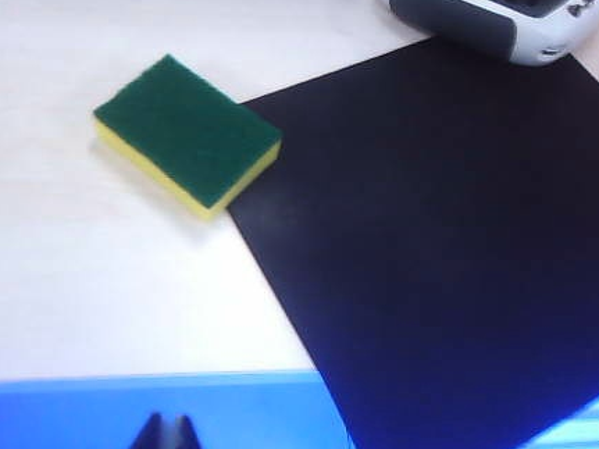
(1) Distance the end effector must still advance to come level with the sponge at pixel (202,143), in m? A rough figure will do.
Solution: 0.29m.
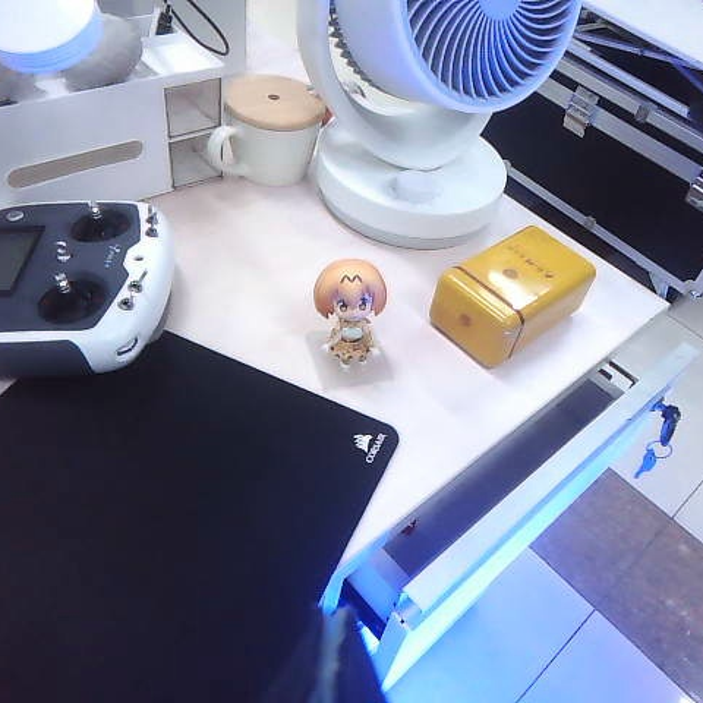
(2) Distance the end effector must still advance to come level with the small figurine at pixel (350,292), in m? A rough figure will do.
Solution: 0.38m.
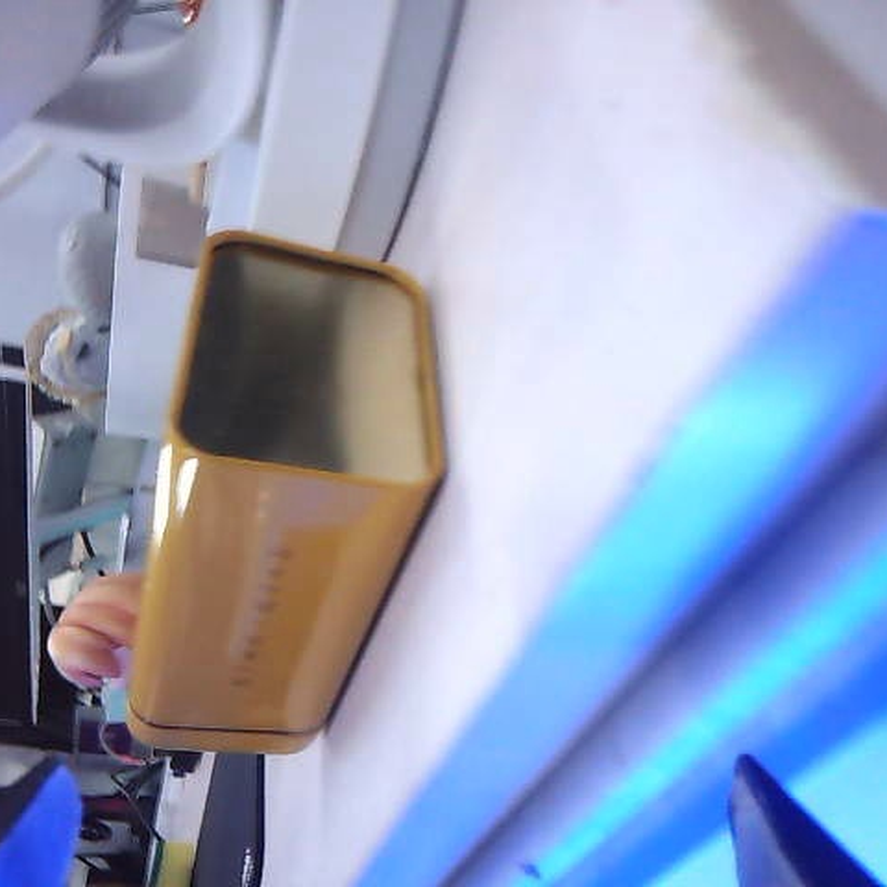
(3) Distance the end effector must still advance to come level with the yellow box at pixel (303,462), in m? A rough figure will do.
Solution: 0.09m.
